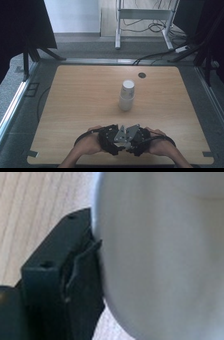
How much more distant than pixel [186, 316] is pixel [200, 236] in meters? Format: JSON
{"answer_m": 0.023}
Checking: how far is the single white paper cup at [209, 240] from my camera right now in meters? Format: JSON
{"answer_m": 0.127}
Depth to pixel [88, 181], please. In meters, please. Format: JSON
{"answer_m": 0.200}
